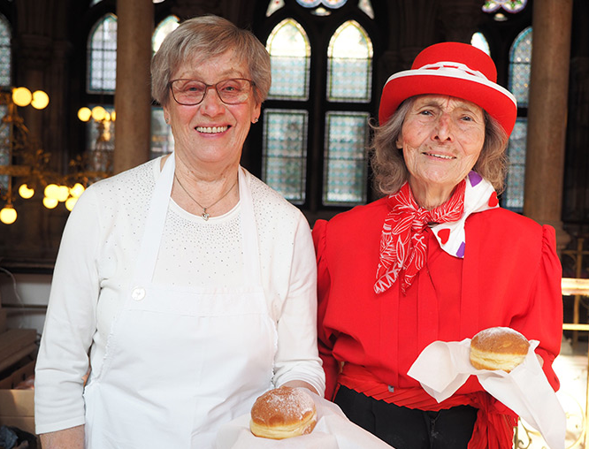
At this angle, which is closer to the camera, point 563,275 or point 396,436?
point 396,436

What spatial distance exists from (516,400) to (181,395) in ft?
2.61

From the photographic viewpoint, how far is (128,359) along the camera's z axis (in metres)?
1.59

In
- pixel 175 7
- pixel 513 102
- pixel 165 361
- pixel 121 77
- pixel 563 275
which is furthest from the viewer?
pixel 175 7

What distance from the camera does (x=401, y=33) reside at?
11.7 m

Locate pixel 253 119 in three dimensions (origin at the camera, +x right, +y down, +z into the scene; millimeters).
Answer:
(-116, -296, 1798)

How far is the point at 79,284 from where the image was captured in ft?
5.23

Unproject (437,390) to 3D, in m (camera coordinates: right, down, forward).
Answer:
(0.33, 0.39, 1.49)

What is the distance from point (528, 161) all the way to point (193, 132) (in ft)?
16.4

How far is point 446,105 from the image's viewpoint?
1.83 meters

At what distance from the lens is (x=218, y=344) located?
1.61 meters

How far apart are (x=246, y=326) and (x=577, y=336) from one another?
5.52 meters

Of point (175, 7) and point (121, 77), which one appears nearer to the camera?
point (121, 77)

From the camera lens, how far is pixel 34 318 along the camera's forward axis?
6.65 meters

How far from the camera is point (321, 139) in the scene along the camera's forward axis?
12786 mm

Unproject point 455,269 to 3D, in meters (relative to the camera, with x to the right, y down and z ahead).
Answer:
(0.45, 0.13, 1.78)

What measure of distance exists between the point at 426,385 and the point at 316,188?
1124 centimetres

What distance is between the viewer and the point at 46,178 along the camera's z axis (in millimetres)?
6531

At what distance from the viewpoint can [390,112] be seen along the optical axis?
2.01 metres

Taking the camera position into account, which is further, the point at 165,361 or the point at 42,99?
the point at 42,99

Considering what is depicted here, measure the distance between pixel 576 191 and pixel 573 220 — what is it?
682 mm

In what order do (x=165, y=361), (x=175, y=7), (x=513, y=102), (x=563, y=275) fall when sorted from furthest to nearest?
1. (x=175, y=7)
2. (x=563, y=275)
3. (x=513, y=102)
4. (x=165, y=361)

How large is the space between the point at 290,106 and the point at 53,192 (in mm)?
7275
